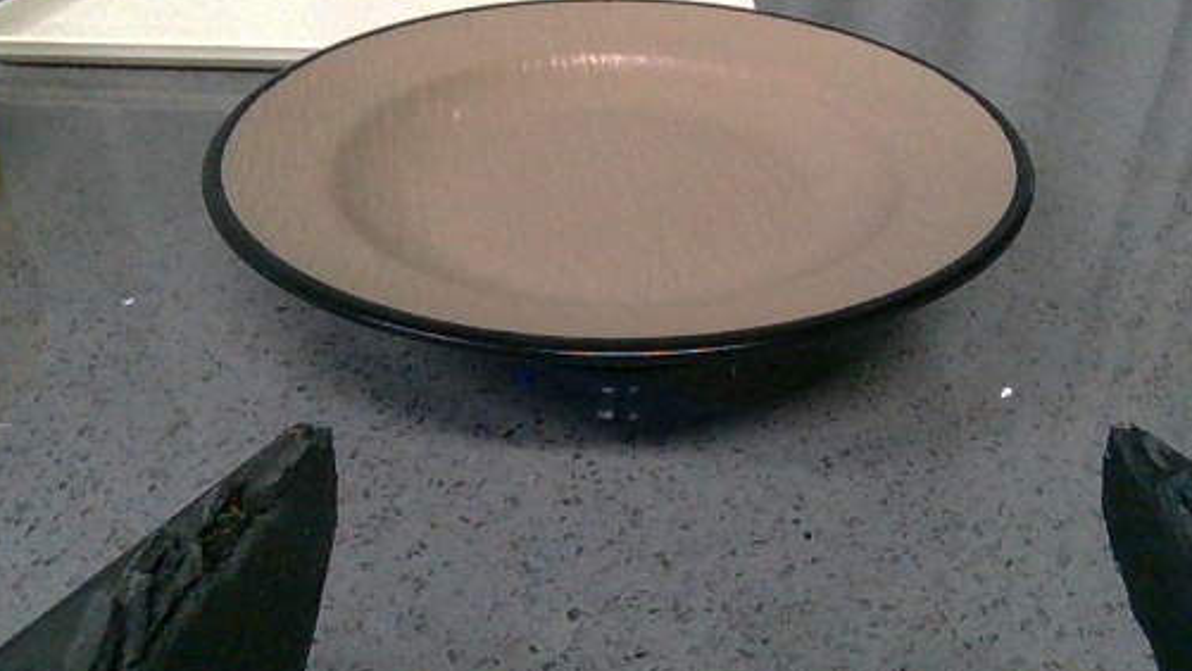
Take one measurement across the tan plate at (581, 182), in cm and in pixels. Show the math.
Real size ~ 20.9 cm
Edge pixels: (205, 180), (1031, 180)
Size in the image = 1031 - 205 = 826 px
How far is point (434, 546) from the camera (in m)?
0.20
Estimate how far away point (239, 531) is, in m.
0.08
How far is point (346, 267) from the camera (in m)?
0.21
